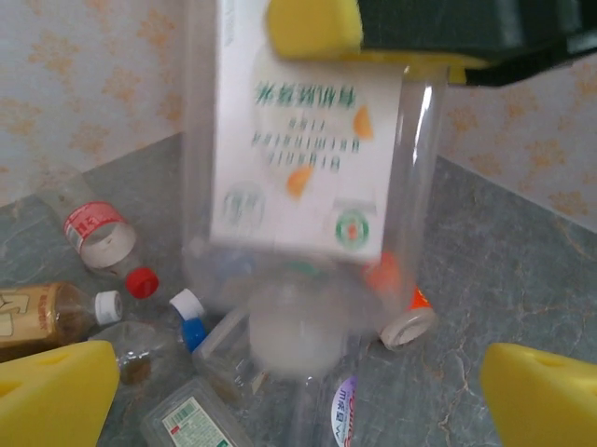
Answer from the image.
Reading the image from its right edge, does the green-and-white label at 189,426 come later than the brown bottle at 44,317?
no
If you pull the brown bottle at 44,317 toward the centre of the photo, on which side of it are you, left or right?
right
